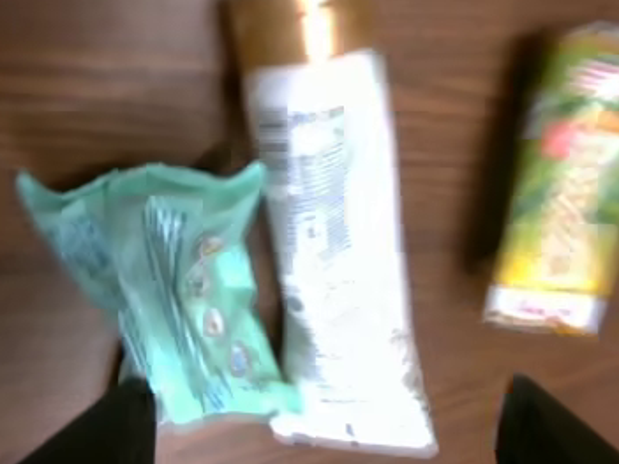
Which appears later when sweeping across the photo from left to right, the teal pouch or the gold cap at pixel (305, 22)?
A: the teal pouch
B: the gold cap
B
If only the right half of the picture were blacked out, would the teal pouch be mostly blacked out too?
A: yes
B: no
B
Suppose the right side of the image were blacked out. Would the green carton at pixel (582, 175) be hidden?
A: yes
B: no
A
